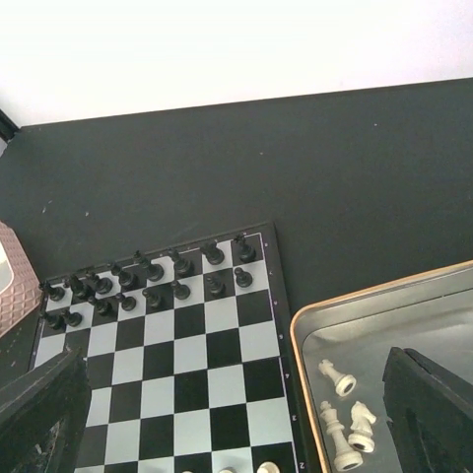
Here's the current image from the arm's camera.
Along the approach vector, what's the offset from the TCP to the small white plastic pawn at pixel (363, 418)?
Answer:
122 millimetres
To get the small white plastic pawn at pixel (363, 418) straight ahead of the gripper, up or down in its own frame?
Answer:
Down
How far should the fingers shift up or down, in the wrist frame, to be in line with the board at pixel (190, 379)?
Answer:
Down by 183 millimetres
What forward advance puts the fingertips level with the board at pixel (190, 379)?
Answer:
172 millimetres
